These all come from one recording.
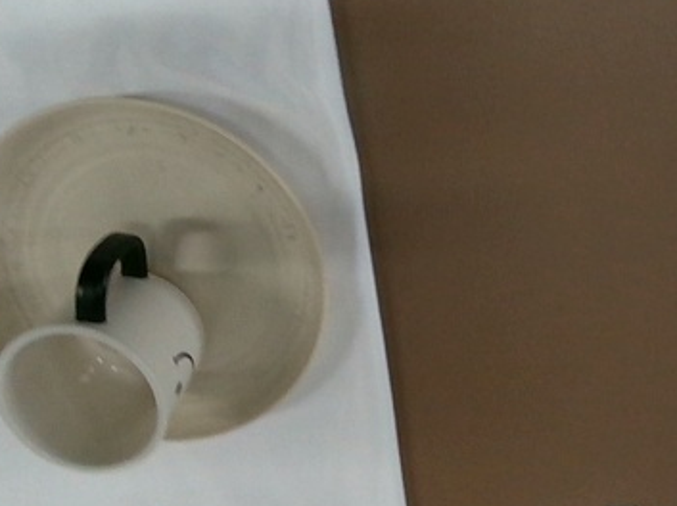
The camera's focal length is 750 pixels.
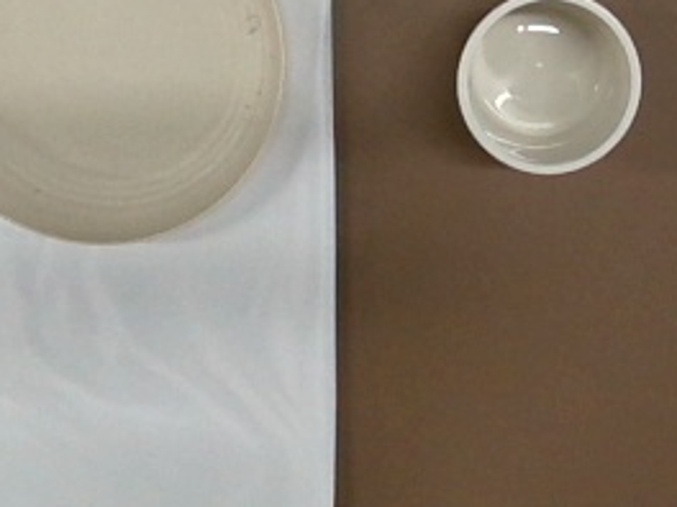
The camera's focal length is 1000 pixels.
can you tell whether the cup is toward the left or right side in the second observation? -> right
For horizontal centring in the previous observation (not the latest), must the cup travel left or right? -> right
